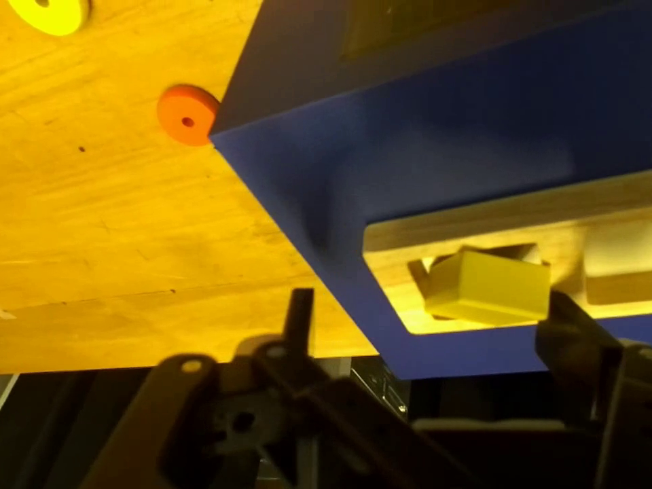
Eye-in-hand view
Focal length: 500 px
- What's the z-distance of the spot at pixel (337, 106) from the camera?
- Roughly 131 millimetres.
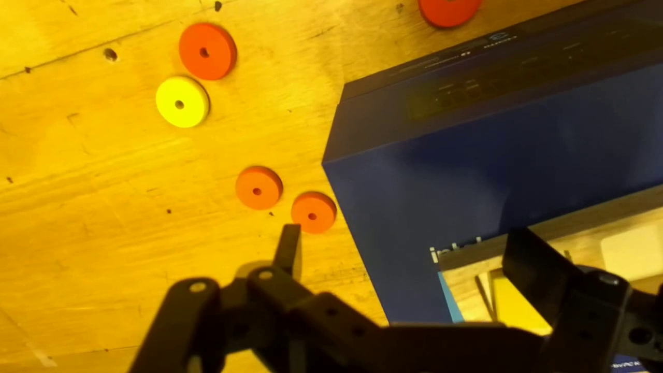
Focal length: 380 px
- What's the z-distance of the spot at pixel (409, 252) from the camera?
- Roughly 181 millimetres.
